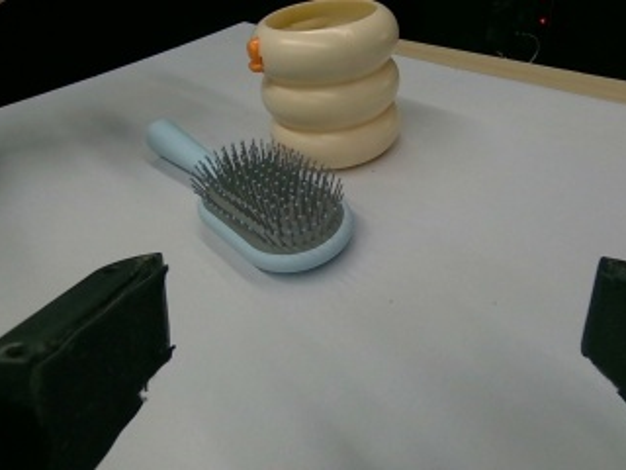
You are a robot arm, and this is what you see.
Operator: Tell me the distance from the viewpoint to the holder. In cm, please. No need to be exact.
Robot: 27 cm
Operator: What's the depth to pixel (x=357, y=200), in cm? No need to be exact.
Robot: 29 cm
